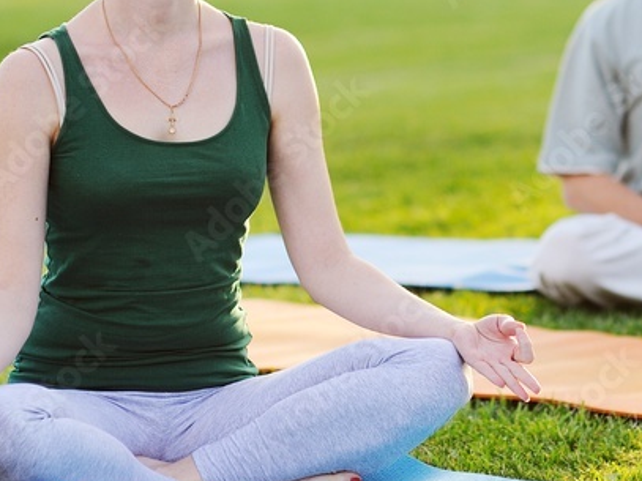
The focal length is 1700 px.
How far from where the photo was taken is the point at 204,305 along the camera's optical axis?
12.5ft

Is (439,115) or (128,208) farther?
(439,115)

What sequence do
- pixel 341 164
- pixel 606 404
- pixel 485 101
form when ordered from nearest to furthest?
pixel 606 404
pixel 341 164
pixel 485 101

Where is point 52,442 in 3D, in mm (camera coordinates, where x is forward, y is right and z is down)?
(3463, -534, 402)

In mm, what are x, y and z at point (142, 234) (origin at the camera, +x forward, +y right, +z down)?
(3704, -383, -14)

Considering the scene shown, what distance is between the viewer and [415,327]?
3.75m

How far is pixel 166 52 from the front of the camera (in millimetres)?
3802

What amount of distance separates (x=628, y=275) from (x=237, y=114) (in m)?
2.10

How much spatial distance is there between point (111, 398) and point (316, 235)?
0.58 metres

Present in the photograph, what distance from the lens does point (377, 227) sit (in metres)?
7.25

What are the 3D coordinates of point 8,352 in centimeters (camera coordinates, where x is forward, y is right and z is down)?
(347, -62, 22)

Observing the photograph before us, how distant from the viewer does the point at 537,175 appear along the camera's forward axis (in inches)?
320

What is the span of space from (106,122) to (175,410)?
65 centimetres

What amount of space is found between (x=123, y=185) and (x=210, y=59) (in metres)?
0.39

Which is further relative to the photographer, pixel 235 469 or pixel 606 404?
pixel 606 404

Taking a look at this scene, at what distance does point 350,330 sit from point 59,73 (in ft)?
6.34

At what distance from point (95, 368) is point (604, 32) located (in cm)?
263

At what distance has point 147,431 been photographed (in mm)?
3732

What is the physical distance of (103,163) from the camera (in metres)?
3.64

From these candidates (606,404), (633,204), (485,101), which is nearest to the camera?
(606,404)

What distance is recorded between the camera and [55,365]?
3.76m

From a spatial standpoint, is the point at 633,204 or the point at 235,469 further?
the point at 633,204

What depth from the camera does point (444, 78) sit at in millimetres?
11255
